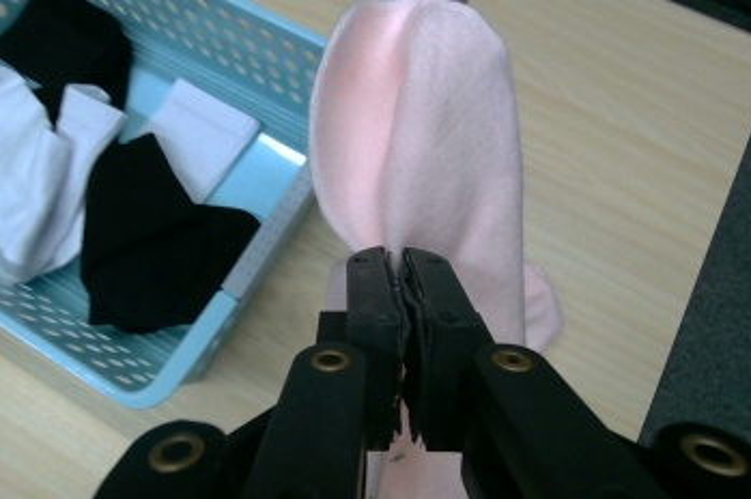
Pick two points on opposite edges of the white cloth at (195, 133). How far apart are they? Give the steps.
True span ≈ 5.6 cm
Opposite edges: (172, 165), (219, 102)
Span in pixels = sqrt((219 - 172)^2 + (165 - 102)^2) = 79 px
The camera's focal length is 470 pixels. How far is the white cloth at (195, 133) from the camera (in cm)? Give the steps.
Depth = focal length * true span / span in pixels = 470 * 5.6 / 79 = 33.3 cm
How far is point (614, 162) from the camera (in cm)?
32.4
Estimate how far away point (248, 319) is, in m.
0.297
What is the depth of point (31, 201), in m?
0.279
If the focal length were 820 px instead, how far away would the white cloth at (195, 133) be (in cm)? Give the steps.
Depth = focal length * true span / span in pixels = 820 * 5.6 / 79 = 58.1 cm
